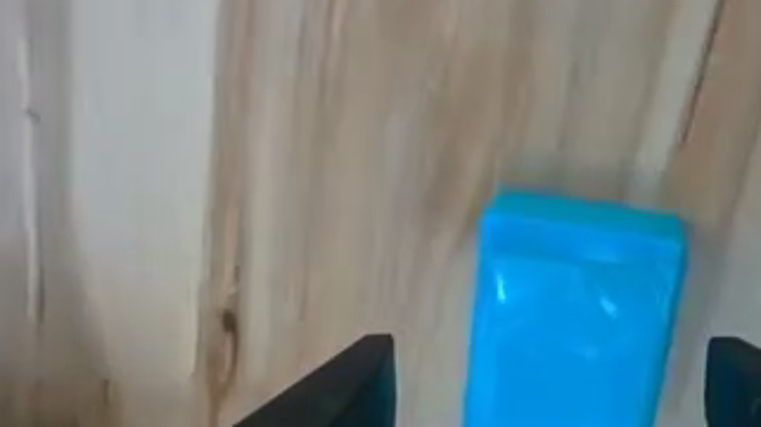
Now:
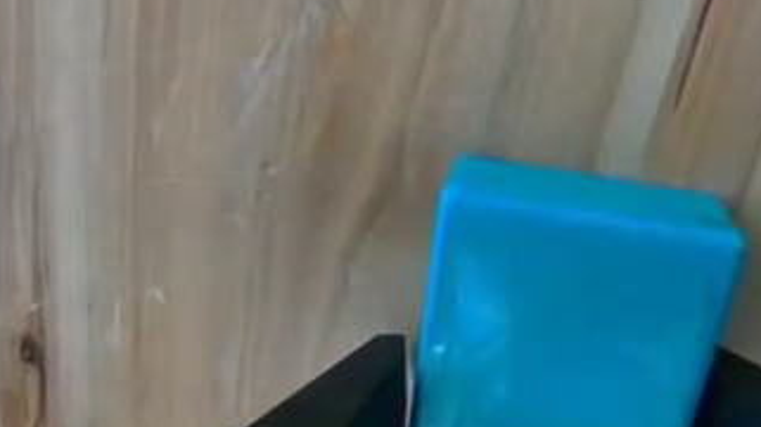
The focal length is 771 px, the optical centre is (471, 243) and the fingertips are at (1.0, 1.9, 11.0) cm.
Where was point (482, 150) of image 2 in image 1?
[545, 185]
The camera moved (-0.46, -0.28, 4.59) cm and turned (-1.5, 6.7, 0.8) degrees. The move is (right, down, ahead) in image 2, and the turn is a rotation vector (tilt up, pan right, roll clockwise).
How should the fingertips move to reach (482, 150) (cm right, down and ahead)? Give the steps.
Match in image 1: (545, 185)
Lens distortion: small
With the camera's turn undone = (545, 185) rotated by (1.5, -6.7, -0.8) degrees = (454, 165)
Disparity in x = 454 - 482 = -28 px
Pixels from centre = 454 - 471 = -17 px
Depth = (focal length * move right - pixels from centre * move ahead) / disparity = (771 * (-0.46) - (-17) * 4.59) / (-28) = (-354.66 - (-78.03)) / (-28) = -276.63 / (-28) = 9.9 cm
Right of the camera = (x - centre x) * depth / focal length = (482 - 471) * 9.9 / 771 = 0.1 cm
Down from the camera = (y - centre y) * depth / focal length = (150 - 243) * 9.9 / 771 = -1.2 cm
Offset = (right, down, depth) - fingertips = (0.1, -1.2, 9.9) - (1.0, 1.9, 11.0) = (-0.9, -3.1, -1.1) cm
Between the fingers? no
